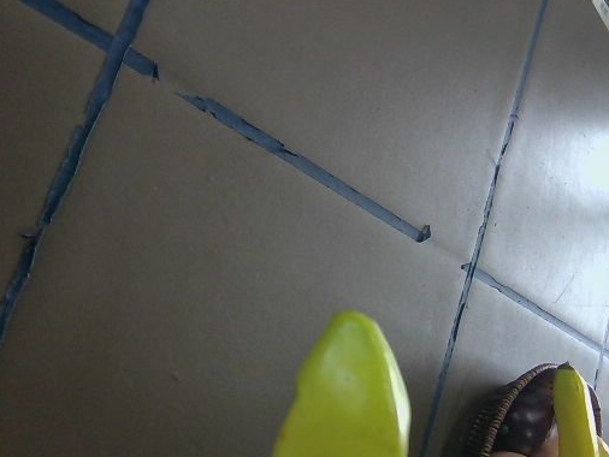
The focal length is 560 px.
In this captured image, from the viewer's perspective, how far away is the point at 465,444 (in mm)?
561

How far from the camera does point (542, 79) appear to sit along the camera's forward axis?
63.1 cm

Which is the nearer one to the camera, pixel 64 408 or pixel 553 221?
pixel 64 408

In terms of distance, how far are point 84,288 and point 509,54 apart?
1.582ft

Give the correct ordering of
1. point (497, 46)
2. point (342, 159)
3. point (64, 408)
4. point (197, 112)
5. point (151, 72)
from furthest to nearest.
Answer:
point (497, 46) → point (342, 159) → point (197, 112) → point (151, 72) → point (64, 408)

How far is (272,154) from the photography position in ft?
1.260

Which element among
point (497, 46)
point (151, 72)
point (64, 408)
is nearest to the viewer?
point (64, 408)

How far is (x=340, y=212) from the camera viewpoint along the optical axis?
431mm

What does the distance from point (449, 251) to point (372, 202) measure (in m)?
0.122

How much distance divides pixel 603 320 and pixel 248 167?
67.2cm

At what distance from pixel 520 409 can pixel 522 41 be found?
0.387 m

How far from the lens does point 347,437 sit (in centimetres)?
12.9

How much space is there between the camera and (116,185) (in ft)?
1.029

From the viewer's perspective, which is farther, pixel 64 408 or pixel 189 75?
pixel 189 75

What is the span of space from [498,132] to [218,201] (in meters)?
0.348

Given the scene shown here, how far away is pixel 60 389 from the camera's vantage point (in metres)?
0.300

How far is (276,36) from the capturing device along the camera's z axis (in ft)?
1.247

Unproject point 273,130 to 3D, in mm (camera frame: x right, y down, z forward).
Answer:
(-21, -67, 383)

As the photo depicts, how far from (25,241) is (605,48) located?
2.490 feet

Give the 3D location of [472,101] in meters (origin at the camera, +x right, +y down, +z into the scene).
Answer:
(0.163, -0.124, 0.541)

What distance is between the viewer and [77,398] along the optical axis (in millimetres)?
307

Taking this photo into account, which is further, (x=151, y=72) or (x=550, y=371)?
(x=550, y=371)

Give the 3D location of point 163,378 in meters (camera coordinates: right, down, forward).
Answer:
(-0.085, 0.091, 0.340)
